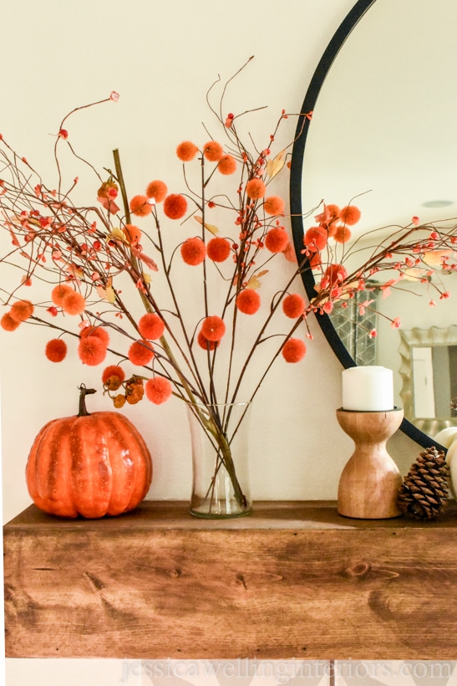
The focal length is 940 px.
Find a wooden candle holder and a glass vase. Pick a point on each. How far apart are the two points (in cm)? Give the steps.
Wooden candle holder: pixel (369, 466), depth ≈ 139.7 cm
Glass vase: pixel (220, 459), depth ≈ 143.0 cm
Gap in the image plane ≈ 22.3 cm
Depth gap = 143.0 − 139.7 = 3.3 cm
Total distance = √(gap in the image plane² + depth gap²) = √(22.3² + 3.3²) = 22.5 cm
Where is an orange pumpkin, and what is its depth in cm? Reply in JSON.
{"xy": [88, 464], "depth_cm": 139.0}
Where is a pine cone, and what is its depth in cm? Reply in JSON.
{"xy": [425, 486], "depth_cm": 137.6}
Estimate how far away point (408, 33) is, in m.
1.505
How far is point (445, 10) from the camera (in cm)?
150.1
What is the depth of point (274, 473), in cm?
154.7
